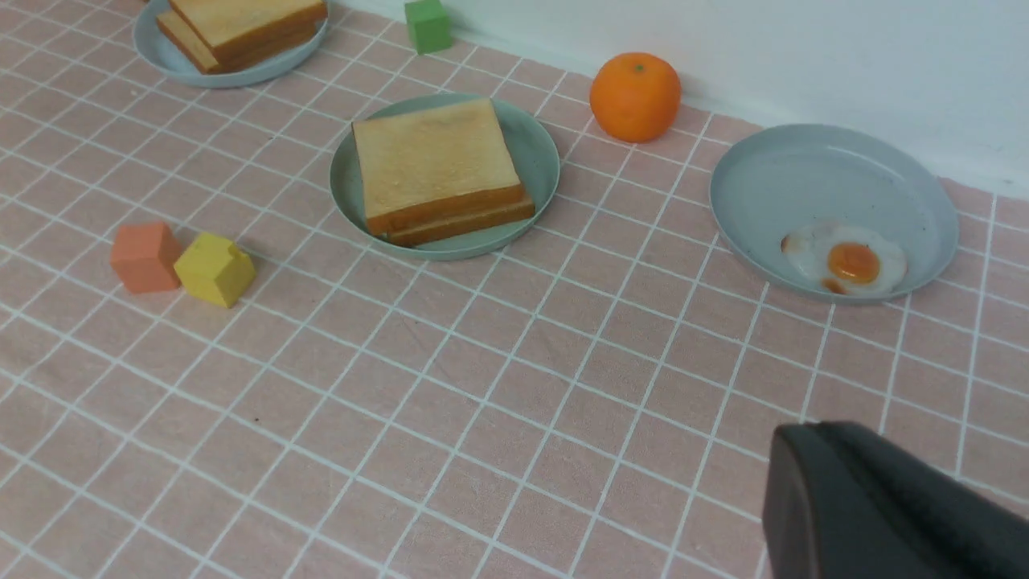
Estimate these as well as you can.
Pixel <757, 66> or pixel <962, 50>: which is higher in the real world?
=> pixel <962, 50>
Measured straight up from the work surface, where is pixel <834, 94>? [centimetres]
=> 4.0
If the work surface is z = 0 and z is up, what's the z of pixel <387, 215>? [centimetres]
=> 4.5
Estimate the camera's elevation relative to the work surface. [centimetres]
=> 42.7
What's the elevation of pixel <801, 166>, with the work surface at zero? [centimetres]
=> 0.0
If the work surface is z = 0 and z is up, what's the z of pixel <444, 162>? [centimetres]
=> 5.0
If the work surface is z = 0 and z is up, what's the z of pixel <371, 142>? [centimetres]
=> 5.0
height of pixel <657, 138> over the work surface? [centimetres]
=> 0.0
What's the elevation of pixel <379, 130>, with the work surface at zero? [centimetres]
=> 5.0
